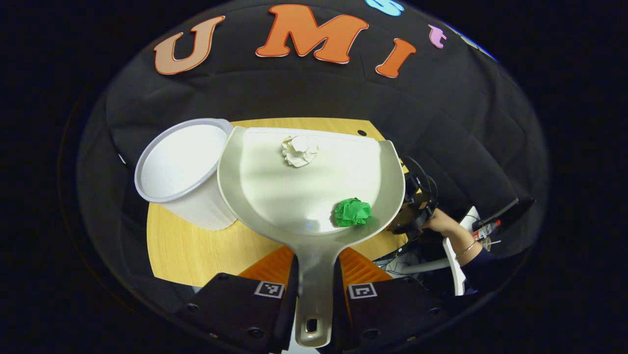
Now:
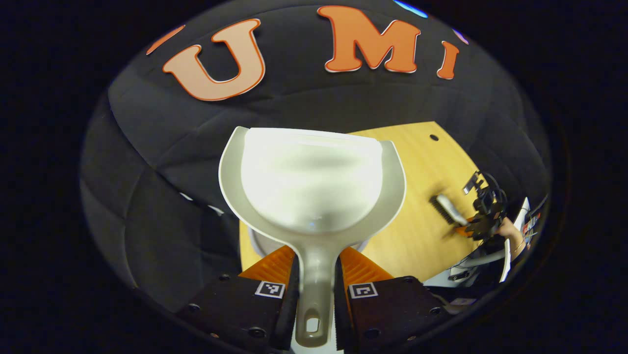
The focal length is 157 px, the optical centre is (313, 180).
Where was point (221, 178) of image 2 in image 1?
moved
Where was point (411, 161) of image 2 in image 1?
hidden
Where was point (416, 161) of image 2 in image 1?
hidden
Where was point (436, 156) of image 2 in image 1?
hidden
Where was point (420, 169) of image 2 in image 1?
hidden
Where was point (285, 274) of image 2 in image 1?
on the gripper
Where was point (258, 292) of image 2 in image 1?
on the gripper
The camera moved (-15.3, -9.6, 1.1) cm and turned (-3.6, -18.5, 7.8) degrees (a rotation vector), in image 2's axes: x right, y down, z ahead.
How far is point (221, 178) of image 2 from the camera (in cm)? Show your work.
Same point in image 1: it moved, so can't triangulate
Depth by eye ≈ 12.5 cm
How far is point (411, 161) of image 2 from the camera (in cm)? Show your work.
Same point in image 1: hidden, so can't triangulate
Depth by eye ≈ 46.3 cm
